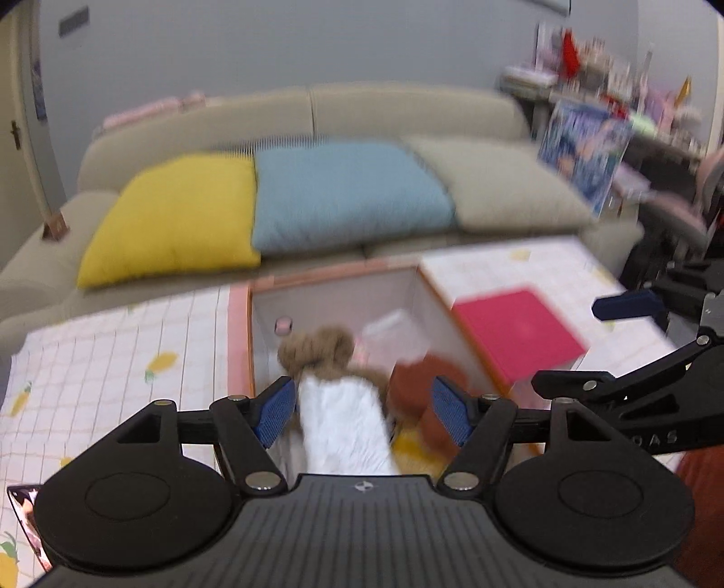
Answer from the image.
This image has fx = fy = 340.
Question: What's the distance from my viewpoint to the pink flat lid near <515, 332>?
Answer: Close to 324 mm.

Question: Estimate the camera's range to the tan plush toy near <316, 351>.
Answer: Approximately 339 mm.

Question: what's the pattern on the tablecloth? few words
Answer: thin grid lines with lemon prints

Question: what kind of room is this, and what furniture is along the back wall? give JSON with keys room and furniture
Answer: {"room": "living room", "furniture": "sofa"}

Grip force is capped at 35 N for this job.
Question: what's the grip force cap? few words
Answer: 35 N

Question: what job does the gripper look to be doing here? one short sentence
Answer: It seems to be putting soft toys into an open box or taking them out.

